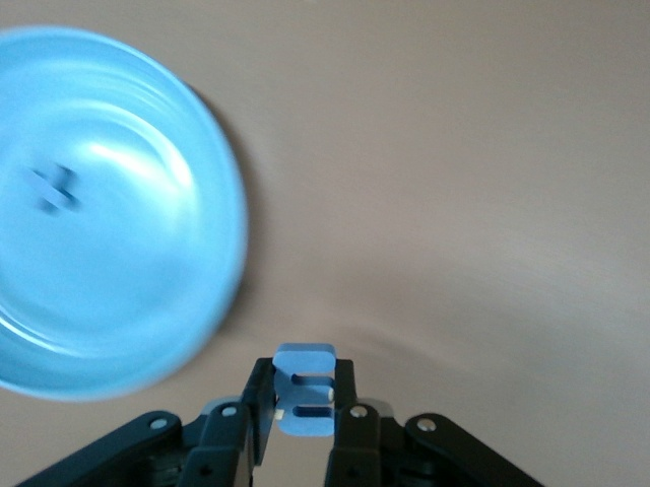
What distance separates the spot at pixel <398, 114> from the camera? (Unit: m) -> 0.227m.
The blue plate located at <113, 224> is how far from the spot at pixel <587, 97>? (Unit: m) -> 0.284m.
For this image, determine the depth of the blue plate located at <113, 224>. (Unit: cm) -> 22.7cm.
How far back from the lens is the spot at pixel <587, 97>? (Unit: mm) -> 225mm.
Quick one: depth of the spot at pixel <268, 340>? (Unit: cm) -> 23.7cm.
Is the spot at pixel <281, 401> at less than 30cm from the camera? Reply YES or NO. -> YES.
